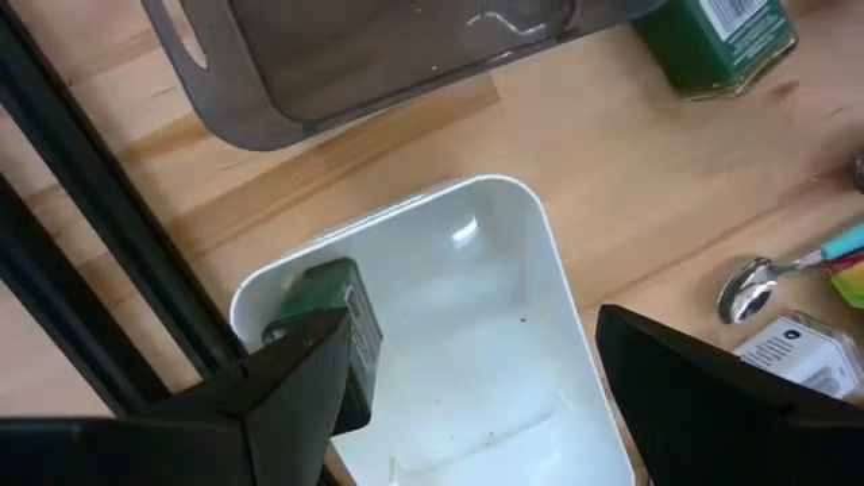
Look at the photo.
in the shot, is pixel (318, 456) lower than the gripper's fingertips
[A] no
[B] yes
B
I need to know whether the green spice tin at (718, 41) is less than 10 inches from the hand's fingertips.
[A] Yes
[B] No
A
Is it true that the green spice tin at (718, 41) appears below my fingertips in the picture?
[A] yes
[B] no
B
